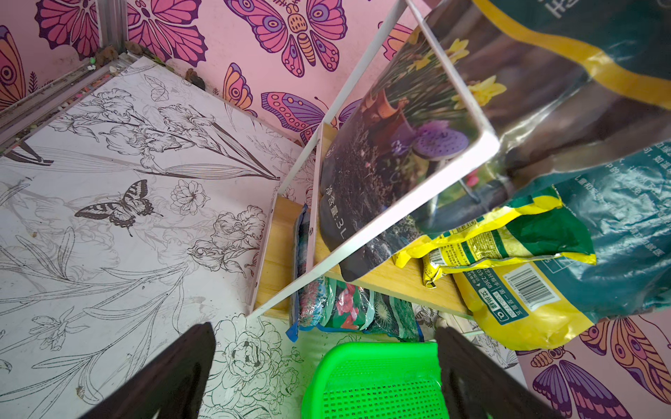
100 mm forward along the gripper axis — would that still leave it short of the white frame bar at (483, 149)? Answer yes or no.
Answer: No.
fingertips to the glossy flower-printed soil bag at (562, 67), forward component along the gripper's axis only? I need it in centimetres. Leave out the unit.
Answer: 6.6
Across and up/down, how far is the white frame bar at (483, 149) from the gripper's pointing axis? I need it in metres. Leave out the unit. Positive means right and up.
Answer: (0.069, 0.062)
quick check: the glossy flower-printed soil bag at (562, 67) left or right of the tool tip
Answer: right
